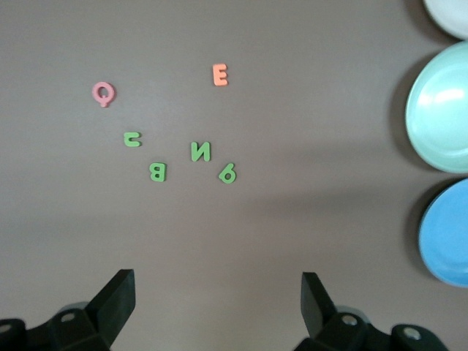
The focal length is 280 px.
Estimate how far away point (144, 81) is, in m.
0.45
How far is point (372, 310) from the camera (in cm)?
52.5
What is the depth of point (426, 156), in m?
0.46
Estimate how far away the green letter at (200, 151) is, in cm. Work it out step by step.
Physical size ≈ 3.0 cm
Endpoints: (191, 151), (210, 151)
Apparent size = 210 - 191 = 19 px
Depth = focal length * physical size / apparent size = 280 * 3.0 / 19 = 44.2 cm
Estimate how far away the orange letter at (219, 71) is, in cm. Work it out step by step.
Physical size ≈ 3.4 cm
Endpoints: (219, 63), (220, 85)
Apparent size = sqrt((220 - 219)^2 + (85 - 63)^2) = 22 px
Depth = focal length * physical size / apparent size = 280 * 3.4 / 22 = 43.3 cm
